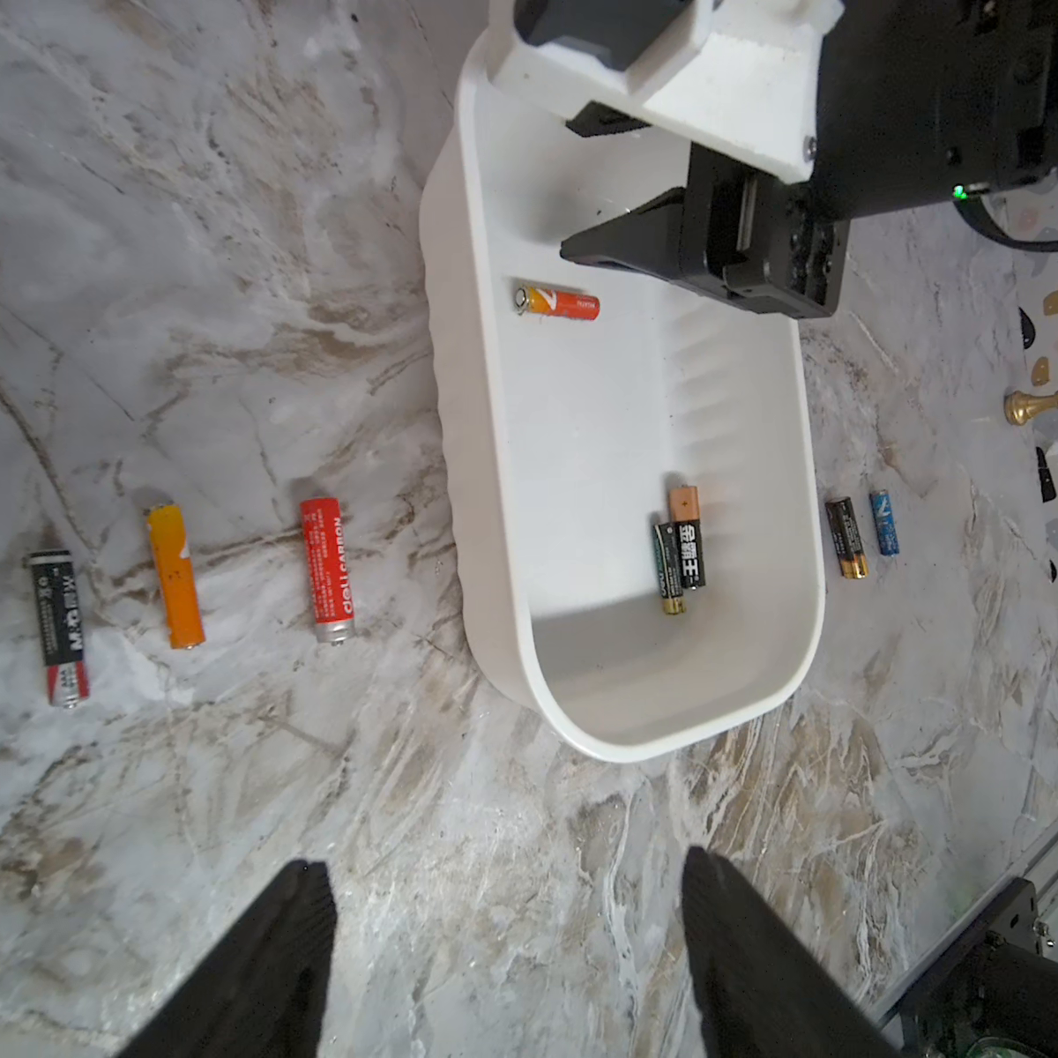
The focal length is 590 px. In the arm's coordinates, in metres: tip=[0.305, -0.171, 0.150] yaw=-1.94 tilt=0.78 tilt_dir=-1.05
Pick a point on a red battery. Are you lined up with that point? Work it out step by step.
Red battery: pixel (322, 516)
Where the gripper would land, going straight down: (303, 740)
Error right in the image ≈ 0.000 m
Error up in the image ≈ 0.074 m
Image right, in the arm's axes = (cos(yaw), sin(yaw)) = (cos(-1.94), sin(-1.94)) = (-0.361, -0.933)
Image up, in the arm's axes = (-sin(yaw), cos(yaw)) = (0.933, -0.361)
Move = error right * image right + error up * image up = 0.000 * (-0.361, -0.933) + 0.074 * (0.933, -0.361) = (0.069, -0.027) m
New position = tip + move = (0.305, -0.171) + (0.069, -0.027) = (0.374, -0.198) m
Distance to move = sqrt(0.069^2 + (-0.027)^2) = 0.074 m
Lined up (within 0.02 m)? 0.074 >= 0.02, so no
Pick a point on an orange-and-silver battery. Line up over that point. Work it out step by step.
Orange-and-silver battery: pixel (533, 299)
Where the gripper would land, going straight down: (303, 740)
Error right in the image ≈ 0.089 m
Error up in the image ≈ 0.172 m
Image right, in the arm's axes = (cos(yaw), sin(yaw)) = (cos(-1.94), sin(-1.94)) = (-0.361, -0.933)
Image up, in the arm's axes = (-sin(yaw), cos(yaw)) = (0.933, -0.361)
Move = error right * image right + error up * image up = 0.089 * (-0.361, -0.933) + 0.172 * (0.933, -0.361) = (0.128, -0.145) m
New position = tip + move = (0.305, -0.171) + (0.128, -0.145) = (0.433, -0.316) m
Distance to move = sqrt(0.128^2 + (-0.145)^2) = 0.193 m
Lined up already (within 0.02 m)? 0.193 >= 0.02, so no
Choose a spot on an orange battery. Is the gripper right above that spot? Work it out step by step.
Orange battery: pixel (169, 541)
Where the gripper would land, going straight down: (303, 740)
Error right in the image ≈ -0.046 m
Error up in the image ≈ 0.063 m
Image right, in the arm's axes = (cos(yaw), sin(yaw)) = (cos(-1.94), sin(-1.94)) = (-0.361, -0.933)
Image up, in the arm's axes = (-sin(yaw), cos(yaw)) = (0.933, -0.361)
Move = error right * image right + error up * image up = -0.046 * (-0.361, -0.933) + 0.063 * (0.933, -0.361) = (0.075, 0.020) m
New position = tip + move = (0.305, -0.171) + (0.075, 0.020) = (0.380, -0.151) m
Distance to move = sqrt(0.075^2 + 0.020^2) = 0.078 m
Lined up (within 0.02 m)? 0.078 >= 0.02, so no
